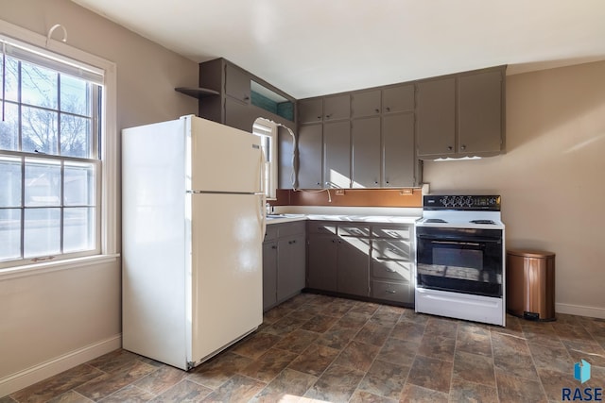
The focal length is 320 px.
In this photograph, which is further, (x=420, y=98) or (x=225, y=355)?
(x=420, y=98)

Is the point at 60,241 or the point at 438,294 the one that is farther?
the point at 438,294

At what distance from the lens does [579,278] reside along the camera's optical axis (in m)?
3.14

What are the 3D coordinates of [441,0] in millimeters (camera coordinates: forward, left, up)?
(2098, -925, 1336)

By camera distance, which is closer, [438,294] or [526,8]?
[526,8]

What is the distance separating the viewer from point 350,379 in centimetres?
203

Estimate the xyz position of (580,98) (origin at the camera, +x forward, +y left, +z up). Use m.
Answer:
(3.11, -2.74, 1.01)

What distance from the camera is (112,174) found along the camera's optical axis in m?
2.40

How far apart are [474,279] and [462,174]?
1.22 m

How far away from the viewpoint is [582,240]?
3127mm

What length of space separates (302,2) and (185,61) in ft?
4.54

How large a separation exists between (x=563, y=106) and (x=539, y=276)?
1720mm

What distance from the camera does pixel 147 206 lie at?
229 cm

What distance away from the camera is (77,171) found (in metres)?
2.26

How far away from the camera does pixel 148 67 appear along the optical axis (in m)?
2.65

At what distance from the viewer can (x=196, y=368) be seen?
216 centimetres

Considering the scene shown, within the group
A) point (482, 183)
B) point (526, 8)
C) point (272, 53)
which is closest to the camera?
point (526, 8)

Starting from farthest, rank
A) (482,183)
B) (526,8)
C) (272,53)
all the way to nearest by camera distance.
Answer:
(482,183)
(272,53)
(526,8)

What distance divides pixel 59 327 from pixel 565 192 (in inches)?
177

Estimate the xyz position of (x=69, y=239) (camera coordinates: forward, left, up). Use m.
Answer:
(2.23, 1.64, -0.27)

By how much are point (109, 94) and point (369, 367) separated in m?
2.73

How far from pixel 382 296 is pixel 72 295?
2.80 m

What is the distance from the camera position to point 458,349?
2428 mm
